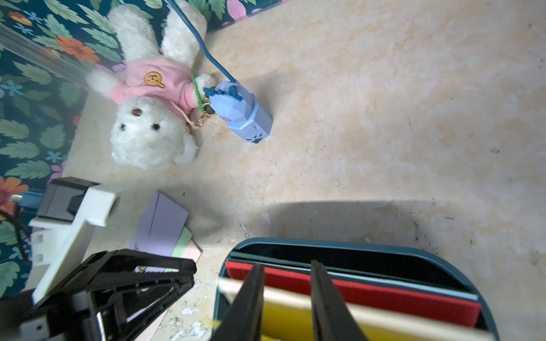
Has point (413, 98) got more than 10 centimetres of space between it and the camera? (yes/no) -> Yes.
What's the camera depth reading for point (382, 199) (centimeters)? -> 24.1 centimetres.
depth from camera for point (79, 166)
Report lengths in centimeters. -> 53.0 centimetres.
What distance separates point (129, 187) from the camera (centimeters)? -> 42.8 centimetres.
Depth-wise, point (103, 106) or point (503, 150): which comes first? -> Point (503, 150).
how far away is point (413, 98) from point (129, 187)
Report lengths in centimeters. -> 56.2 centimetres.
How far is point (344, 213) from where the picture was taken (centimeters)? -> 25.3 centimetres.
